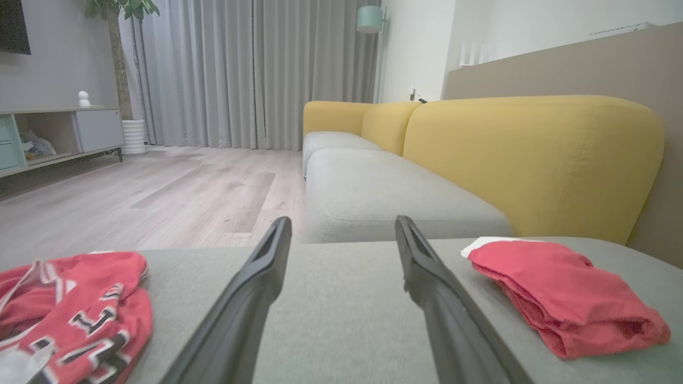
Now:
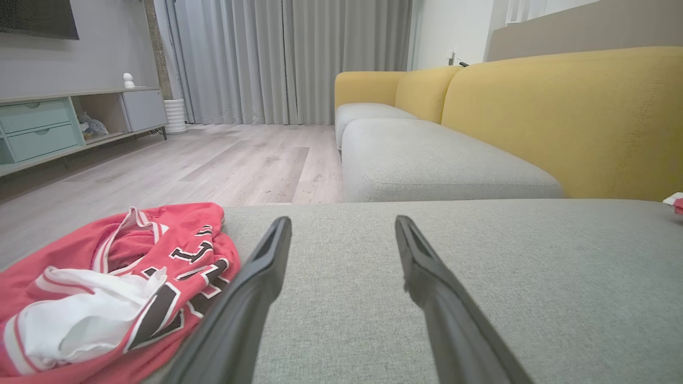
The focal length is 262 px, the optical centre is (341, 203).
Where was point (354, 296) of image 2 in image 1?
[275, 371]
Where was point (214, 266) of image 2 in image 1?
[109, 343]
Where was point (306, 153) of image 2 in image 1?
[272, 180]
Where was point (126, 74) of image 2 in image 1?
[81, 93]
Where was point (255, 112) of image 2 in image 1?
[221, 135]
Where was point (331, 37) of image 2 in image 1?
[300, 67]
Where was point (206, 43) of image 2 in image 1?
[173, 65]
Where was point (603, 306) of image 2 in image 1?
[535, 370]
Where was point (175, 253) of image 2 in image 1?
[76, 318]
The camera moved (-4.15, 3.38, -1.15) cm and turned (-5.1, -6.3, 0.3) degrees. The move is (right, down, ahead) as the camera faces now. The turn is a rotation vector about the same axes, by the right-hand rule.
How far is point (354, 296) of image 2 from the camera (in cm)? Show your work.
Same point in image 1: (275, 371)
Lens distortion: small
With the camera's turn undone = (275, 371) rotated by (5.1, 6.3, -0.3) degrees = (308, 337)
Shift in x = 308 − 354 = -46 px
Pixels from centre = 308 − 341 = -33 px
Depth = (focal length × move right − pixels from centre × move ahead) ÷ shift = (262 × (-4.15) − (-33) × (-1.15)) ÷ (-46) = (-1087.3 − 37.95) ÷ (-46) = -1125.25 ÷ (-46) = 24.5 cm
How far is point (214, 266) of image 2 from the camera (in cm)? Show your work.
Same point in image 1: (109, 343)
Lens distortion: too large to triangulate
Depth by eye ≈ 22.3 cm
